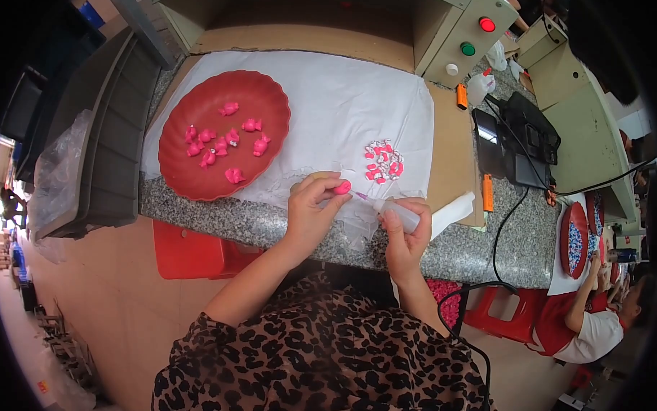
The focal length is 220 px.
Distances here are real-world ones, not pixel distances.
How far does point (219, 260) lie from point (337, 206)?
0.463 metres

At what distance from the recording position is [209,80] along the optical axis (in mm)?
345

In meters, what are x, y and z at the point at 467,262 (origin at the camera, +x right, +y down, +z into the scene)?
(0.269, 0.104, 0.356)

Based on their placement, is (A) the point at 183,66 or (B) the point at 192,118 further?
(A) the point at 183,66

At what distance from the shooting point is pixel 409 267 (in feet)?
0.899

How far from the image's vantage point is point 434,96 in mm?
394

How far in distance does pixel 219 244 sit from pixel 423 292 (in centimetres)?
55.3

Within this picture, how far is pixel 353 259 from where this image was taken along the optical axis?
0.348 meters

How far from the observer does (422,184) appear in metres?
0.354

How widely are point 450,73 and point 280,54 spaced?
35.9 centimetres

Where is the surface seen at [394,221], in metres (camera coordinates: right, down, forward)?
(0.081, 0.018, 0.264)

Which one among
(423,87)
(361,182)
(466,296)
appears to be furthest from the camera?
(466,296)

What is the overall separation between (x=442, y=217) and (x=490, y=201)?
0.437 ft

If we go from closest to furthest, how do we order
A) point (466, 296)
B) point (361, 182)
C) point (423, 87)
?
point (361, 182) < point (423, 87) < point (466, 296)

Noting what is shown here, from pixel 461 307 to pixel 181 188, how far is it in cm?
133.5

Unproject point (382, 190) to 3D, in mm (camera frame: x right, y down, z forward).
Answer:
(87, -26, 353)

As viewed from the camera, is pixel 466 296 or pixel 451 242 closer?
pixel 451 242

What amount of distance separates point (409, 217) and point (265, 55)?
436mm

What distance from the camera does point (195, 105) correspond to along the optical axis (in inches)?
13.98

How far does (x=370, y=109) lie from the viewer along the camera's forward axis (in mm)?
374

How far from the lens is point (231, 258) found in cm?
62.8

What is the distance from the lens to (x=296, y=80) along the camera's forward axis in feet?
1.238
